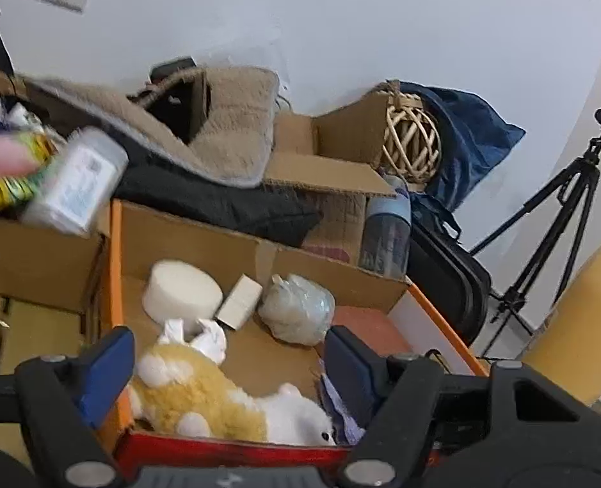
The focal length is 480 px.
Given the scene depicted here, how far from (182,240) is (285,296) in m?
0.101

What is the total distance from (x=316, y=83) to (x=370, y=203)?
14.37 inches

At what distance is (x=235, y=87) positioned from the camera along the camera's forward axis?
642 millimetres

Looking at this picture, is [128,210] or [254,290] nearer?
[128,210]

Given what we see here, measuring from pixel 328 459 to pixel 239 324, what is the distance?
0.612ft

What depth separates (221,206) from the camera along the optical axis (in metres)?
0.448

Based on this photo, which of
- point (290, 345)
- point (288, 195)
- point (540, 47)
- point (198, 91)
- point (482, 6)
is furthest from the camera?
point (540, 47)

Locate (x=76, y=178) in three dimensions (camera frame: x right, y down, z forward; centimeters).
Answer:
(-15.5, -4.5, 30.4)

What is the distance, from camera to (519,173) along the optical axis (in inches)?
52.20

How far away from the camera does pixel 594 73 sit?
126.8 cm

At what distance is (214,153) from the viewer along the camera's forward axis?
1.688ft

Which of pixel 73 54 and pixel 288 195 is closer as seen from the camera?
pixel 288 195

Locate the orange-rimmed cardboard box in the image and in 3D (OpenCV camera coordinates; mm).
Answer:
(114,278), at (-111, 22, 271)

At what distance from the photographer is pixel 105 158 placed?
32.3 centimetres

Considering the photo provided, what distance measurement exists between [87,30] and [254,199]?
1.793 ft

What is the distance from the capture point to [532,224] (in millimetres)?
1451

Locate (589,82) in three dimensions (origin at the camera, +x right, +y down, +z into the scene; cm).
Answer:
(95.3, -49.3, 127.5)

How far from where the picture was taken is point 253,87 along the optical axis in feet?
2.148
